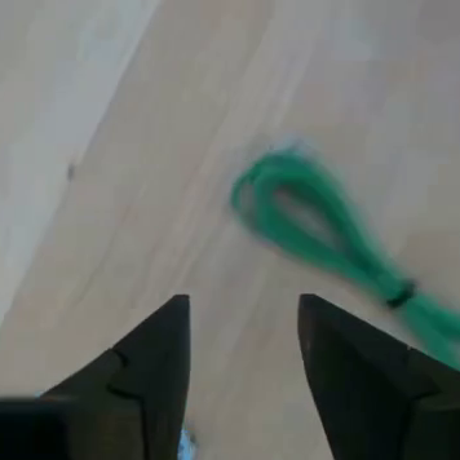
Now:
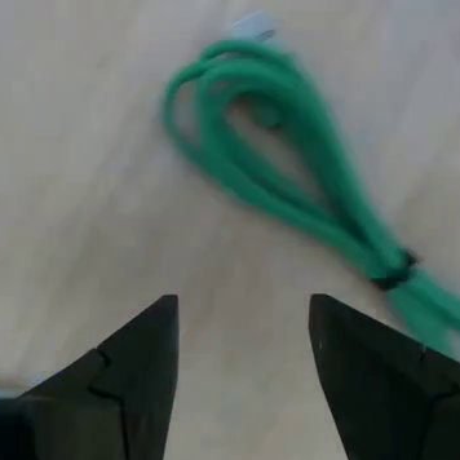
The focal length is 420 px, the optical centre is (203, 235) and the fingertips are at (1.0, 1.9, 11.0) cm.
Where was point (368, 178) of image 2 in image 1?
[373, 231]
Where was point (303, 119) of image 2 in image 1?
[321, 195]
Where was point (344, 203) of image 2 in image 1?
[356, 248]
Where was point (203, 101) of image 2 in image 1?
[258, 190]
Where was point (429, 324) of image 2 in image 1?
[433, 336]
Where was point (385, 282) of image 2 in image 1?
[394, 302]
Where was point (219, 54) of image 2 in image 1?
[265, 163]
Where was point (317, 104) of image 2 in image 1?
[330, 186]
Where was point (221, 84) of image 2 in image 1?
[268, 179]
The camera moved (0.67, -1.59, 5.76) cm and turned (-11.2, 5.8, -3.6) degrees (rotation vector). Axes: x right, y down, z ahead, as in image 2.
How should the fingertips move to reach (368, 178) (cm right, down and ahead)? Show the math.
Same point in image 1: (373, 231)
Lens distortion: small
Without the rotation = (373, 231) rotated by (11.2, -5.8, 3.6) degrees = (330, 159)
Parallax in x = 330 - 368 = -38 px
Pixels from centre = 330 - 203 = 127 px
Depth = (focal length * move right - pixels from centre * move ahead) / parallax = (420 * 0.67 - 127 * 5.76) / (-38) = (281.4 - 731.52) / (-38) = -450.12 / (-38) = 11.8 cm
Right of the camera = (x - centre x) * depth / focal length = (368 - 203) * 11.8 / 420 = 4.6 cm
Down from the camera = (y - centre y) * depth / focal length = (178 - 235) * 11.8 / 420 = -1.6 cm
Offset = (right, down, depth) - fingertips = (4.6, -1.6, 11.8) - (1.0, 1.9, 11.0) = (3.6, -3.5, 0.8) cm
If I closed now, would that point be between the fingertips? no
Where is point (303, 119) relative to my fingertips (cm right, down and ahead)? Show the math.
Same point in image 1: (321, 195)
Lens distortion: small, but the point shifts too little to triangulate reliably
Depth by eye: about 10.8 cm
Right of the camera = (x - centre x) * depth / focal length = (303 - 203) * 10.8 / 420 = 2.6 cm
Down from the camera = (y - centre y) * depth / focal length = (119 - 235) * 10.8 / 420 = -3.0 cm
Offset = (right, down, depth) - fingertips = (2.6, -3.0, 10.8) - (1.0, 1.9, 11.0) = (1.6, -4.9, -0.2) cm
If I closed now, would that point be between the fingertips? no
